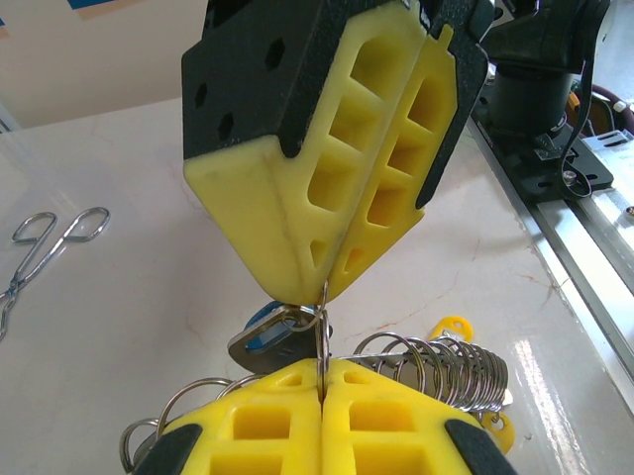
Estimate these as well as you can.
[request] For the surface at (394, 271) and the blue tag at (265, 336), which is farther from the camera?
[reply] The surface at (394, 271).
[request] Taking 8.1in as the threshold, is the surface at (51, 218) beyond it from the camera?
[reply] Yes.
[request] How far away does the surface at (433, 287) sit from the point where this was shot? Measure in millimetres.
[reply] About 277mm.
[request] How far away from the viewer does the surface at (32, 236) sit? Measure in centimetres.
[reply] About 41.1cm.
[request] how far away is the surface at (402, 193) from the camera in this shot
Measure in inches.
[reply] About 3.7in.
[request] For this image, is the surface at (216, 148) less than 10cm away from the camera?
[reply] Yes.
